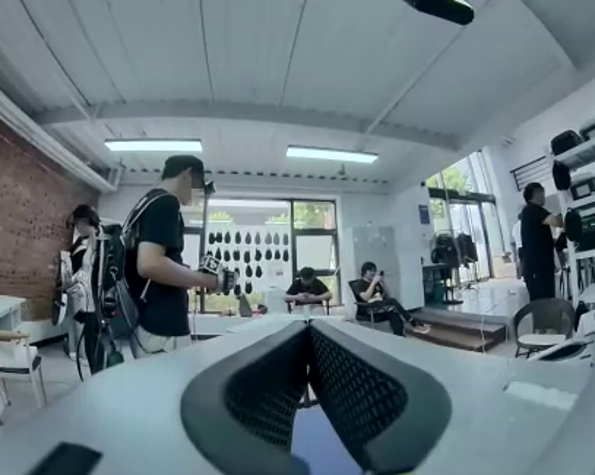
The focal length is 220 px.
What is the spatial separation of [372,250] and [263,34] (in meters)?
3.933

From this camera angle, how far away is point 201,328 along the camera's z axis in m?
4.109

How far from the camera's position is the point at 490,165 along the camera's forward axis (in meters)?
5.963

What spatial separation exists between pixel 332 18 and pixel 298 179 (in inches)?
135.96

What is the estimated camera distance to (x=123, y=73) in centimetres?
159.0

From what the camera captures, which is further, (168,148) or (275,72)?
(168,148)

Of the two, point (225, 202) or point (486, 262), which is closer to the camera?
point (225, 202)

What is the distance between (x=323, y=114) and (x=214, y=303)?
13.218ft

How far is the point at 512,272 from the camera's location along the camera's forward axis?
4.783 m

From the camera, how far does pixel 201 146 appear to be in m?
2.507

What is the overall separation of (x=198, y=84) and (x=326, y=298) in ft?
11.510

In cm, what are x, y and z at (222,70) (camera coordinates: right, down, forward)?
(-77.8, -163.9, 177.5)

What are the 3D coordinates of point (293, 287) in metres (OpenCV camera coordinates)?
(-0.078, 0.852, 3.750)

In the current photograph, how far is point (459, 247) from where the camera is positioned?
4860mm

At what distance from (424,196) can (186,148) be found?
5.640 meters

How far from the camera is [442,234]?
16.672 feet

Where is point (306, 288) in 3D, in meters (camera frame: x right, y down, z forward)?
(0.142, 0.864, 3.682)

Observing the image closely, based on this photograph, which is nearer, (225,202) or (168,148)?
(168,148)

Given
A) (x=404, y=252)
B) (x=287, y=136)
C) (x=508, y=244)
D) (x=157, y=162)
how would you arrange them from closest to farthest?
(x=287, y=136) → (x=157, y=162) → (x=404, y=252) → (x=508, y=244)

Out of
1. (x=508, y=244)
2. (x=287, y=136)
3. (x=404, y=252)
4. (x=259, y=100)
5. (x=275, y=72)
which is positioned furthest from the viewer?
(x=508, y=244)

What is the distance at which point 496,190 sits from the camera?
5.835 metres

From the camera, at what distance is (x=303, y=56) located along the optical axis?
1.635 meters

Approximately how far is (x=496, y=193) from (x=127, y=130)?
1000.0 centimetres
